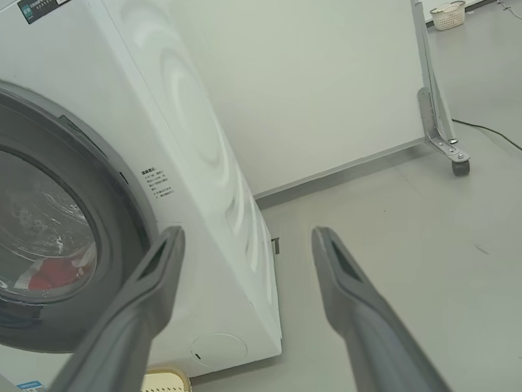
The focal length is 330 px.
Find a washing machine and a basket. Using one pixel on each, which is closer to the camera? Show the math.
Washing machine: at (20, 144), depth ≈ 41.5 cm
Basket: at (449, 14), depth ≈ 217.9 cm
Depths: 41.5 < 217.9
Answer: washing machine
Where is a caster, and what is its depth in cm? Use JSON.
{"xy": [458, 166], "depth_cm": 89.7}
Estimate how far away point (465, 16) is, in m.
2.32
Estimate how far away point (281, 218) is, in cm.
110.6
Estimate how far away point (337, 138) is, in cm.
101.1
